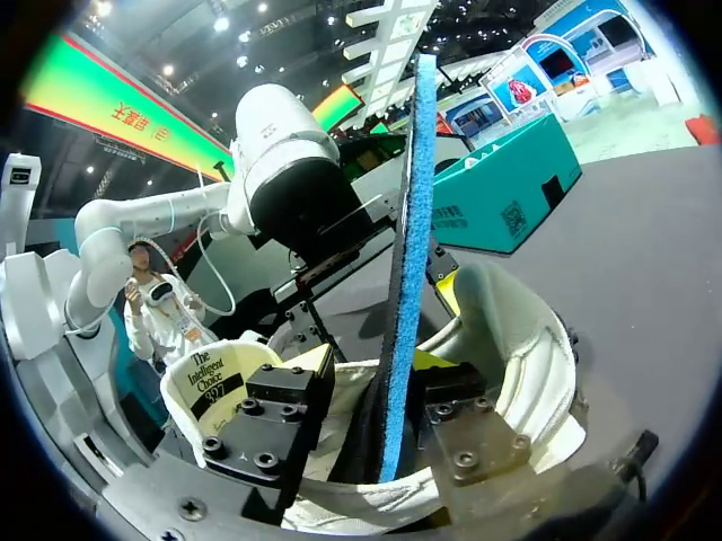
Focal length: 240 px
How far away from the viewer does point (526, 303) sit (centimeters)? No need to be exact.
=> 8 cm.
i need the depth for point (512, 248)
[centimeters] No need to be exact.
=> 31 cm.
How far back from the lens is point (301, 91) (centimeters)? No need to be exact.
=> 527 cm.
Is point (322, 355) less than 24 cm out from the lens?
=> Yes.
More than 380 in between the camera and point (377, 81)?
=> No.
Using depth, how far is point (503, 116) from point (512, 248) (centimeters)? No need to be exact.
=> 751 cm.
